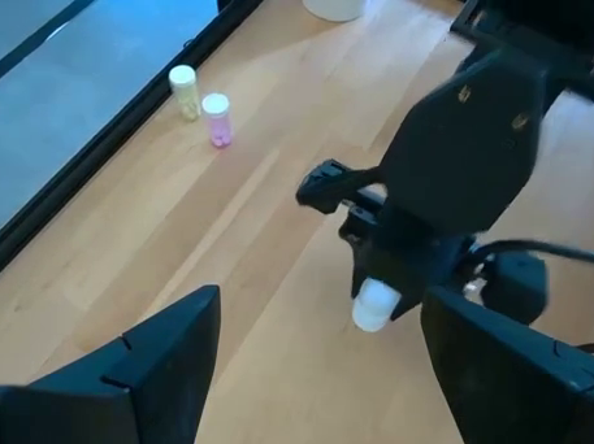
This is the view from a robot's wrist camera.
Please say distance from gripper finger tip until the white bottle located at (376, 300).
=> Roughly 9.5 in.
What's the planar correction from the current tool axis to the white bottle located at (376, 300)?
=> 2.5 in right, 4.3 in down.
